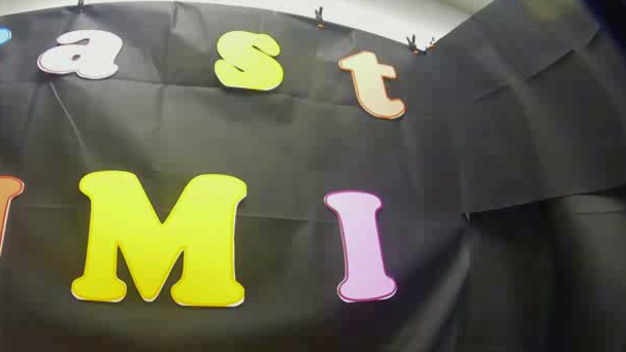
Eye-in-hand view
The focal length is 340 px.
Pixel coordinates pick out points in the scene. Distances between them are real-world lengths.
How much is the distance from the spot at (x=346, y=152) to the spot at (x=21, y=132)?
=> ~81.6 cm.
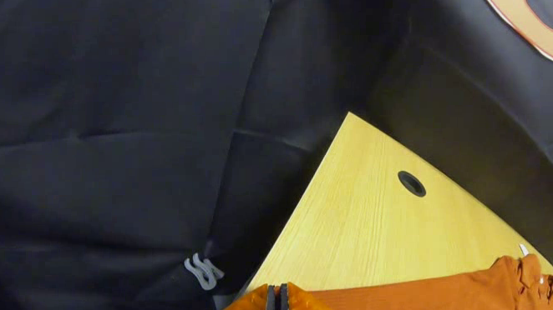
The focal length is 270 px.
How much is the distance from the spot at (x=426, y=254) to the spot at (x=353, y=279)?
=> ~11.6 cm.
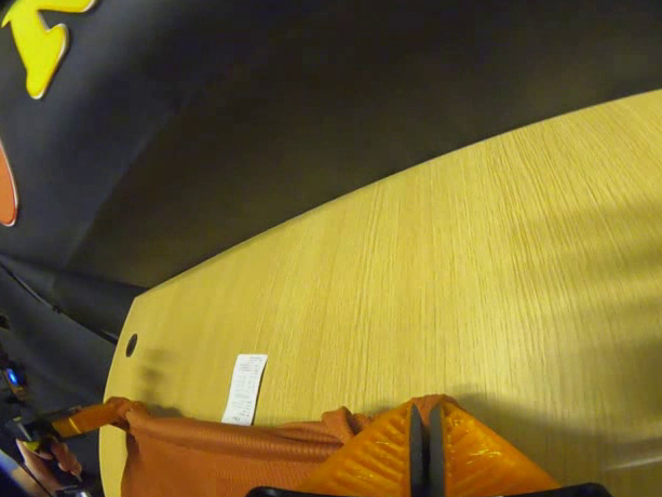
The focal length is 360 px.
How much is the distance from the spot at (x=337, y=192) to the spot at (x=503, y=372)?
=> ~26.7 cm.
